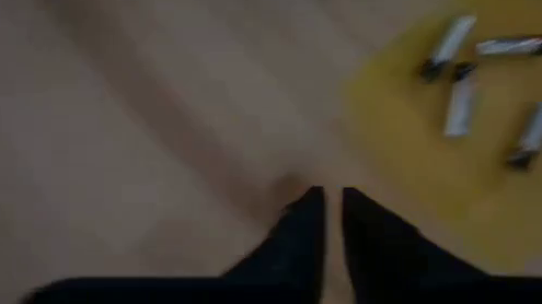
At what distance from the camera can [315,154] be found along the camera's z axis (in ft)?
0.772

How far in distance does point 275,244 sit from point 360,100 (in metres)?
0.184

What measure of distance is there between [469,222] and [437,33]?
129 mm

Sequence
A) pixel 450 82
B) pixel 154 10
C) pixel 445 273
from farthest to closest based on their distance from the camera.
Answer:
pixel 154 10 > pixel 450 82 > pixel 445 273

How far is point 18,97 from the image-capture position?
25.4cm

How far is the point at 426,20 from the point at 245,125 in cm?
14.3

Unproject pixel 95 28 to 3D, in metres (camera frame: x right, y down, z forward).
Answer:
(-0.121, -0.085, 0.251)

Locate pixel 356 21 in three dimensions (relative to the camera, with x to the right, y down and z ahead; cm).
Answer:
(5.9, -9.0, 23.6)

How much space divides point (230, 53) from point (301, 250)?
0.200 metres

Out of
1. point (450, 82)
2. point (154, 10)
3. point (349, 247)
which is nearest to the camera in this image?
point (349, 247)

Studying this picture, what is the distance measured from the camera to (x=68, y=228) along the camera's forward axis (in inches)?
9.78

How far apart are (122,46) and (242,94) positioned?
0.296 feet

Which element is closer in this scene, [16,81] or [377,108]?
[377,108]

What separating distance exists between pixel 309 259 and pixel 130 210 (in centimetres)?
20.7

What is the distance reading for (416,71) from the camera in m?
0.231

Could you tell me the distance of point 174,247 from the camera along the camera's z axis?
0.242 meters

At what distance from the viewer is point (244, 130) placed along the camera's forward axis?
240 mm

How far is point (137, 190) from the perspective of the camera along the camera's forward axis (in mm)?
245

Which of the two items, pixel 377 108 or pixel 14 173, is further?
pixel 14 173

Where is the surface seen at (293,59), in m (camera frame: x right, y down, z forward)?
(0.016, -0.063, 0.239)

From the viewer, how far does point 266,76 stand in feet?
0.788

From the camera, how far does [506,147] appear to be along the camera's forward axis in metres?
0.223
